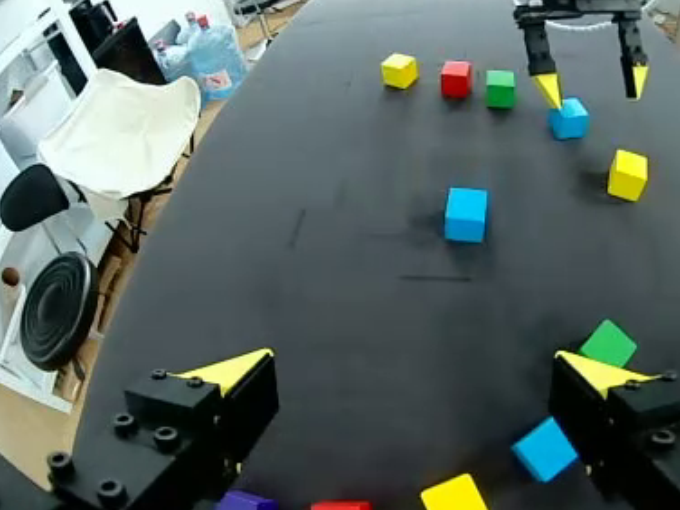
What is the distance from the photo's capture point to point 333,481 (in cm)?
22.3

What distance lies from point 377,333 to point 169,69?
198.4 centimetres

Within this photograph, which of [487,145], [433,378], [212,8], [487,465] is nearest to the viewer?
[487,465]

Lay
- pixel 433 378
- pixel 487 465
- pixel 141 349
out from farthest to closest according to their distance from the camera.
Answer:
pixel 141 349 → pixel 433 378 → pixel 487 465

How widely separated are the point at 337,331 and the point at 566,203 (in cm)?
22.0

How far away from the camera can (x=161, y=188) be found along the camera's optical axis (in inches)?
55.05

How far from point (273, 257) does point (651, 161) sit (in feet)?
1.247

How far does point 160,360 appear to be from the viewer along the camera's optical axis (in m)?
0.304

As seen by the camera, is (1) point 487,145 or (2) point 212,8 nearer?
(1) point 487,145

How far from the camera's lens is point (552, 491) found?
17.9 cm

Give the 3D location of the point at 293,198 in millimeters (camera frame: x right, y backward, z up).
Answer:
(-45, -363, 54)

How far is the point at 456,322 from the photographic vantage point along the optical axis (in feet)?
0.851

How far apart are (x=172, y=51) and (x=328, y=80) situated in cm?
176.1

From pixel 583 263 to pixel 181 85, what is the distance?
1.406 m

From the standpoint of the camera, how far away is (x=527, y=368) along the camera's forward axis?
8.94 inches

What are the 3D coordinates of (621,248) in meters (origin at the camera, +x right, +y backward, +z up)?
(0.224, -0.246, 0.000)

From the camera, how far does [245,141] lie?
0.436m

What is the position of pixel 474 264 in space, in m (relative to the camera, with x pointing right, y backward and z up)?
(0.102, -0.279, -0.009)

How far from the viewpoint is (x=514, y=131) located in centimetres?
34.1

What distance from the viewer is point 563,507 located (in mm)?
171

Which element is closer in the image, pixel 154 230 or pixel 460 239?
pixel 460 239

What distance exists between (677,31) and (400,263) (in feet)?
7.704

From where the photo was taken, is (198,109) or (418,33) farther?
(198,109)
